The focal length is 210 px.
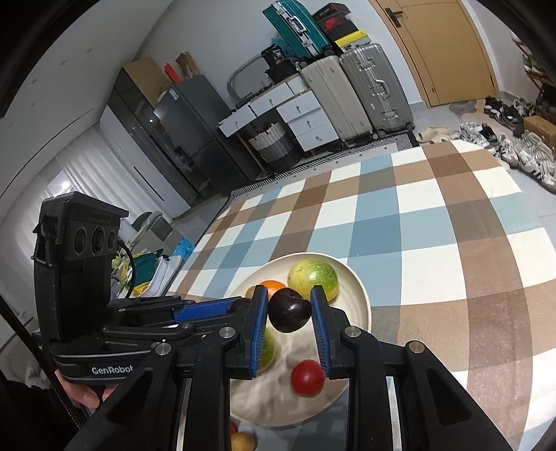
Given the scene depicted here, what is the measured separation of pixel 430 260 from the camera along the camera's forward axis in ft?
0.60

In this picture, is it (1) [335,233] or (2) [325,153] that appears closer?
(1) [335,233]

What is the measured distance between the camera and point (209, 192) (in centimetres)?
274.5

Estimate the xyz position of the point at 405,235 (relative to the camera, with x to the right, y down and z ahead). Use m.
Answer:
(0.137, -0.006, 0.223)

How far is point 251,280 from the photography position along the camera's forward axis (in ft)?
0.92

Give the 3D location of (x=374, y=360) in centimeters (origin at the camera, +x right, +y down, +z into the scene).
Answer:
(2.9, 4.1, 6.0)

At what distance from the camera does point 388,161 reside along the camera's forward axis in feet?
1.14

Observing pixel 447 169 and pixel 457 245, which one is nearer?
pixel 457 245

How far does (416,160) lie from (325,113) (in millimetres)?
1457

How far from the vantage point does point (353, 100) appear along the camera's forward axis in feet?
4.27

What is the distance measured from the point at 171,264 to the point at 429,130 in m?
1.70

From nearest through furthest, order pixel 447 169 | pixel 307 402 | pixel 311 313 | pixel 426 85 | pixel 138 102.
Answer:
pixel 311 313 < pixel 307 402 < pixel 447 169 < pixel 426 85 < pixel 138 102

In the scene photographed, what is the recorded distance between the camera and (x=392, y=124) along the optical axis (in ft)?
4.30

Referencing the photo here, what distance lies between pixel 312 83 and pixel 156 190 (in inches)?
115.04

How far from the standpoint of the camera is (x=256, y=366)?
2.78 inches

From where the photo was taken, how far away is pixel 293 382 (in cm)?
14.7

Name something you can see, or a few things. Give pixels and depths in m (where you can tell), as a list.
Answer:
- yellow-green guava (312,277): 0.196 m
- brown fruit (243,441)
- red tomato (308,377): 0.143 m
- cream plate (361,295): 0.179 m
- green mango (269,349): 0.179 m
- tablecloth (434,215): 0.214 m

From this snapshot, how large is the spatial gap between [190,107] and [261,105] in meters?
0.77
